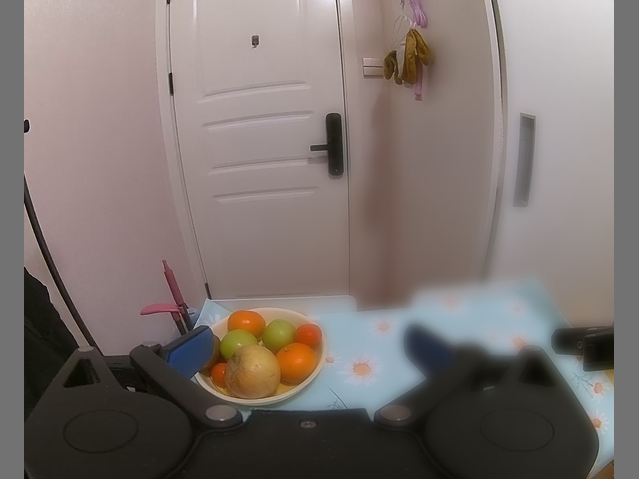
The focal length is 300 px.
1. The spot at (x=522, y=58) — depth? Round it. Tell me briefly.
About 40 centimeters.
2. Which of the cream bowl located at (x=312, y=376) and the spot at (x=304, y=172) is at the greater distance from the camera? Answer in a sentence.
The spot at (x=304, y=172) sits farther back.
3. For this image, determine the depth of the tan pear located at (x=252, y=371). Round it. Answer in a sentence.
I'd say 31 centimeters.
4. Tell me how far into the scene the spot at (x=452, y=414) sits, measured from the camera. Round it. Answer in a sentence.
It's 5 centimeters away.
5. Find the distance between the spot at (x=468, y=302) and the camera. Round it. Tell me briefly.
About 52 centimeters from the camera.
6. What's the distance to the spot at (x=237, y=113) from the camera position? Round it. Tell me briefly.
About 117 centimeters from the camera.
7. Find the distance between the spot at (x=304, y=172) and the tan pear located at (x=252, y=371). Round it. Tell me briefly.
Somewhere around 107 centimeters.
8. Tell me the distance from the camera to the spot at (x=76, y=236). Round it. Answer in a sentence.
The depth is 62 centimeters.
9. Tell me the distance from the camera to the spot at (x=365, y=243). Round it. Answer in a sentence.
The camera is 142 centimeters from the spot at (x=365, y=243).
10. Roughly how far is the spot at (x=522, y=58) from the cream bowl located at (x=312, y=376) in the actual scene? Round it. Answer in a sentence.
It's about 68 centimeters.
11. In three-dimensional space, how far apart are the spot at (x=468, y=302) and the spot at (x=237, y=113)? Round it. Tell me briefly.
Roughly 114 centimeters in a straight line.
